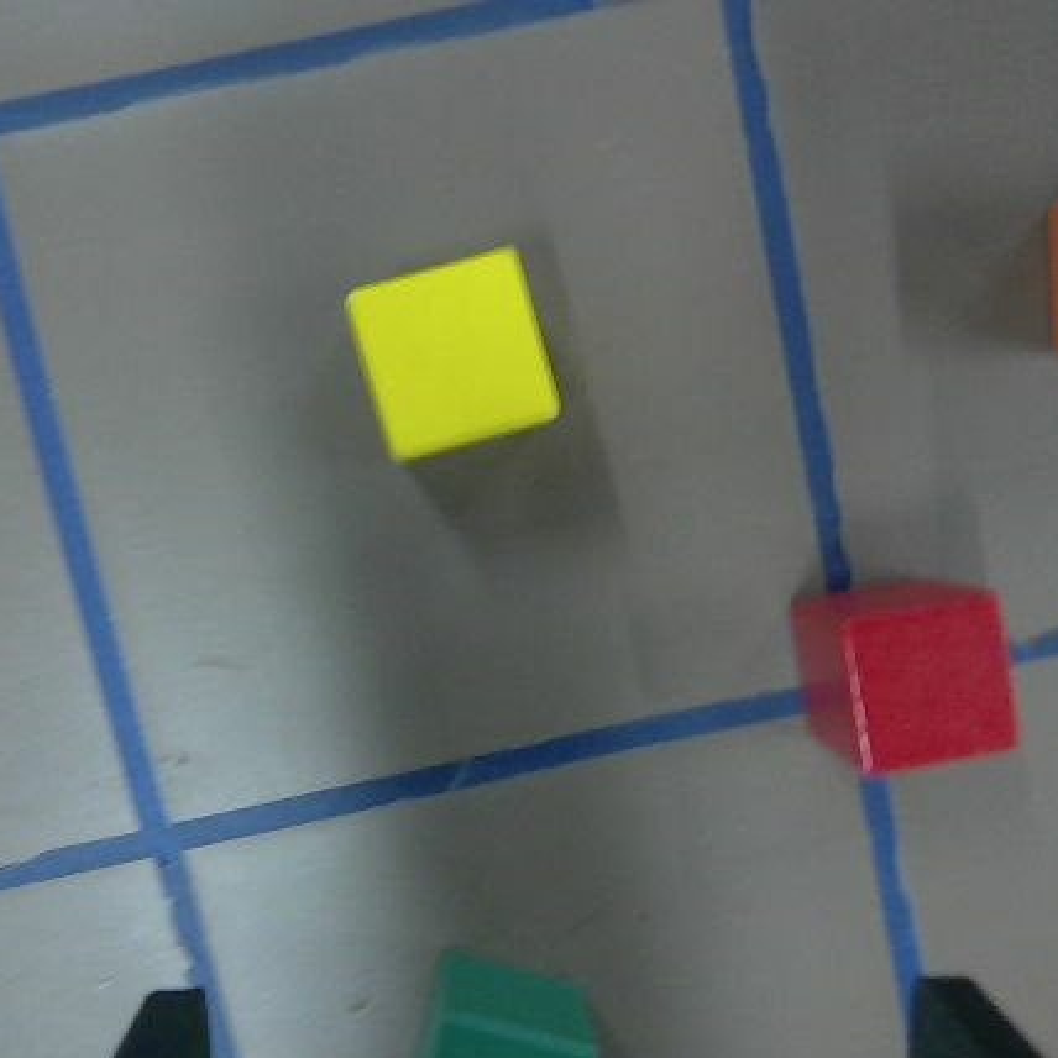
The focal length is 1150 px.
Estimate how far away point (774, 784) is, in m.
0.39
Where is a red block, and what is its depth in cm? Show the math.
Location: (903, 661)
Opposite edges: (806, 692), (1006, 658)
Size in the image = √((1006 − 806)² + (692 − 658)²) = 203 px
True size ≈ 6.0 cm
Depth = focal length × true size / size in the image = 1150 × 6.0 / 203 = 34.0 cm
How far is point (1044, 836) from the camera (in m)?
0.40
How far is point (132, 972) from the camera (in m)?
0.39
